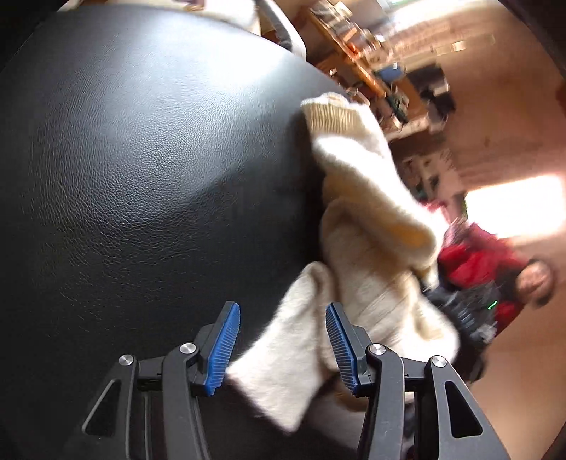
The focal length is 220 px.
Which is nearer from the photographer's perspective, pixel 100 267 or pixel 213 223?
pixel 100 267

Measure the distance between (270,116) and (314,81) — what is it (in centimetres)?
20.0

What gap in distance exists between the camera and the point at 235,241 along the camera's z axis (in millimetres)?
144

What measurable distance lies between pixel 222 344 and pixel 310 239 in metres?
0.132

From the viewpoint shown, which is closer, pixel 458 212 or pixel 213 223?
pixel 213 223

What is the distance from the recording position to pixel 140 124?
104 millimetres

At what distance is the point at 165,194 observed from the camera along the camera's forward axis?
0.115 m

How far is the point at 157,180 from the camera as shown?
112mm

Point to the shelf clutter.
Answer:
(371, 64)

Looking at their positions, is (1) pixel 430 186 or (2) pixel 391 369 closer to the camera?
(2) pixel 391 369

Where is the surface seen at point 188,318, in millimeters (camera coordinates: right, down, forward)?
(-53, 40, 112)

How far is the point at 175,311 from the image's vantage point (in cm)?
10.8

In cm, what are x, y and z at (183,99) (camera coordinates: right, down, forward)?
(-7.7, -11.8, 13.0)

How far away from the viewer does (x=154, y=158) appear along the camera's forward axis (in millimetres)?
111

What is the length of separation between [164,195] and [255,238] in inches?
2.76

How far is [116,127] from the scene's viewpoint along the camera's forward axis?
3.62 inches

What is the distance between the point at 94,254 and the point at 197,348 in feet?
0.241

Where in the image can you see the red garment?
(474, 258)

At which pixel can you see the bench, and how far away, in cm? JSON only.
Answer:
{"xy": [142, 159], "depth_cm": 10.5}

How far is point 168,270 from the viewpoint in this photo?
0.361 ft
